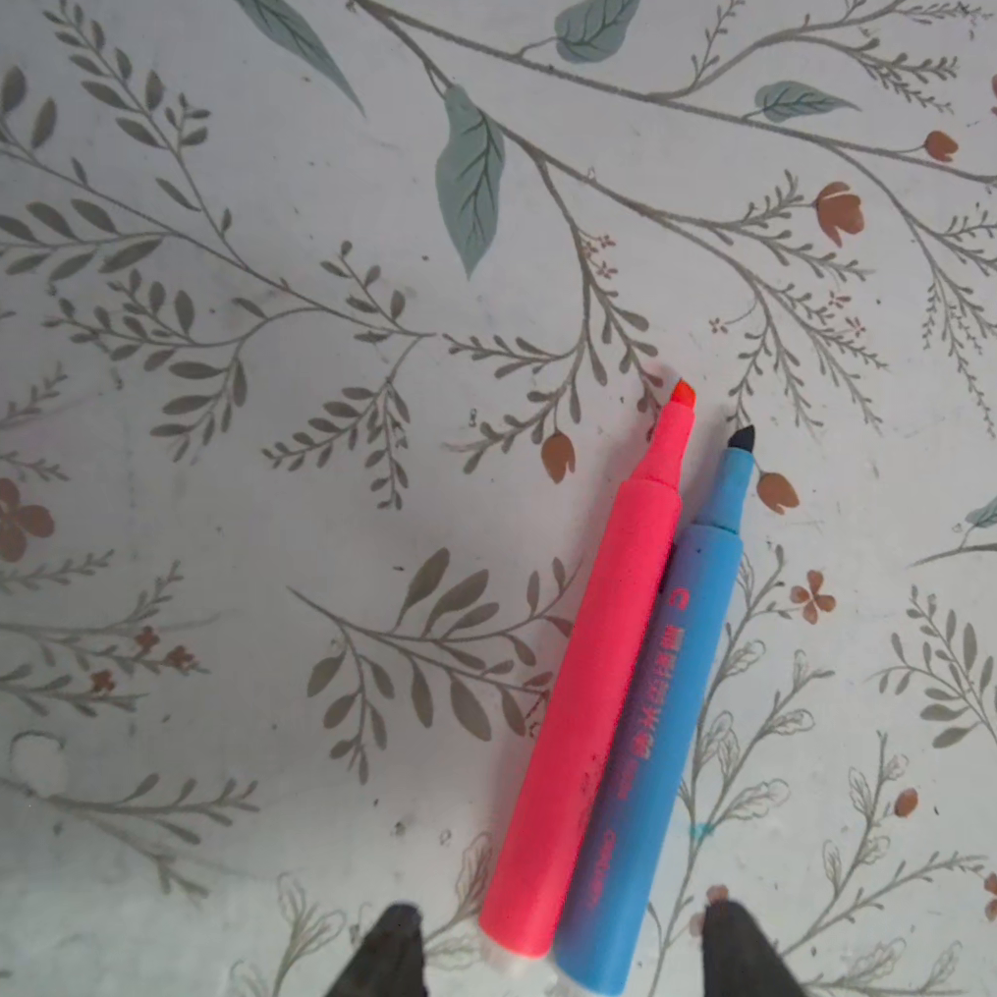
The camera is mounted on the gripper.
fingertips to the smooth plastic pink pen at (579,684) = 0.3 cm right; 0.4 cm up; 5.2 cm forward
